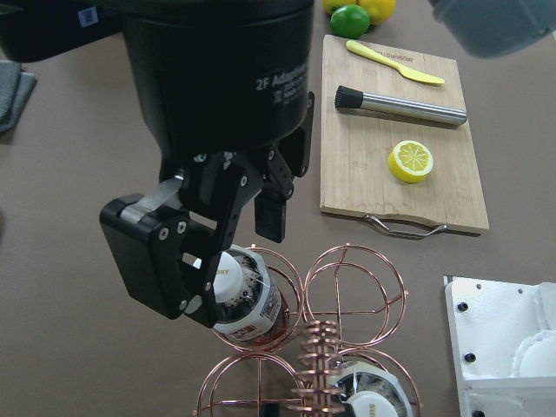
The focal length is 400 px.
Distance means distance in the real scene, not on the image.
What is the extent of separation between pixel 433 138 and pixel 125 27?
56.0 centimetres

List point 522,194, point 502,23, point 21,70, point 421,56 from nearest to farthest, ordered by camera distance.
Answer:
point 502,23 → point 21,70 → point 522,194 → point 421,56

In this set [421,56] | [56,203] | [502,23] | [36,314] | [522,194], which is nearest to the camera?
[502,23]

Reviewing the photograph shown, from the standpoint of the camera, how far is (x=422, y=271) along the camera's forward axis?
53.0 cm

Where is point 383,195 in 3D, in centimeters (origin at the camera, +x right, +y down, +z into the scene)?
(14.4, -2.2, 55.5)

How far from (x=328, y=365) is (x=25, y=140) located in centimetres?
45.8

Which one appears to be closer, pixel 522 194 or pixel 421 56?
pixel 522 194

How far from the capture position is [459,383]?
1.537ft

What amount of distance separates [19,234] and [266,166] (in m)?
0.378

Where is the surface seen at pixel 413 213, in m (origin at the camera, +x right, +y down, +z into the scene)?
(0.185, 0.003, 0.551)

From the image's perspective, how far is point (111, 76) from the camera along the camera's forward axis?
1.903 ft

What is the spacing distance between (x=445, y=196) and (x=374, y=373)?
1.033 ft

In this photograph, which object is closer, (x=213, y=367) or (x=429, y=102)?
(x=213, y=367)

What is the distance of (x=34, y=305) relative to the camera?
16.89 inches

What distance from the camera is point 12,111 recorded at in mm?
518

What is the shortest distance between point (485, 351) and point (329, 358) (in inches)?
9.89

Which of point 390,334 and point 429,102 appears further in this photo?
point 429,102

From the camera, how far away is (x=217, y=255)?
0.728 ft

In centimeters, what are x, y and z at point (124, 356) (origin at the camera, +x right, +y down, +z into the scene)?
(-16.1, 15.3, 42.3)

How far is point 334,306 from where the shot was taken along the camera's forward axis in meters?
0.488

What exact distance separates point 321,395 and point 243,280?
10.9 centimetres

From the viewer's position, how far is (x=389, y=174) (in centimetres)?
57.4

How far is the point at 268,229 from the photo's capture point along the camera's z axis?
0.979 feet
